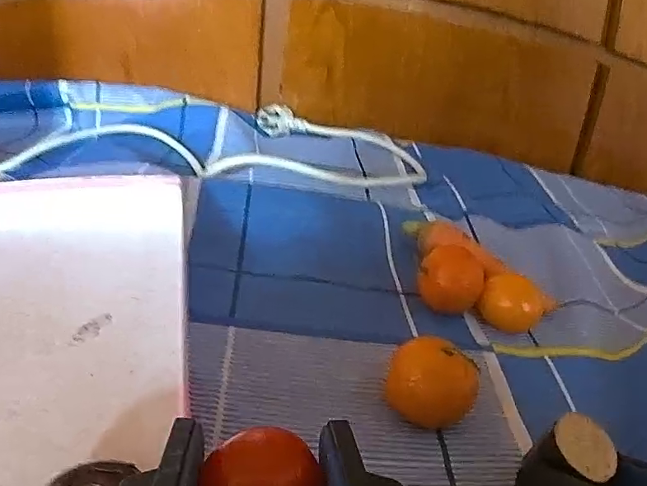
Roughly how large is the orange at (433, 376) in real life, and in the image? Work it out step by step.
Real size ≈ 3.7 cm
Edges: (420, 427), (443, 339)
Size in the image = √((443 − 420)² + (427 − 339)²) = 91 px
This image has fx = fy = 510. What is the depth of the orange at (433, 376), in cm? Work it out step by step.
Depth = focal length × real size ÷ size in the image = 510 × 3.7 ÷ 91 = 20.7 cm
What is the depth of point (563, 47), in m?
0.44
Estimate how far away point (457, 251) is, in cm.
26.9
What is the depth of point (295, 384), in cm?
21.9
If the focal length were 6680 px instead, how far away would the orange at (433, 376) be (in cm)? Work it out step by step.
Depth = focal length × real size ÷ size in the image = 6680 × 3.7 ÷ 91 = 271.6 cm
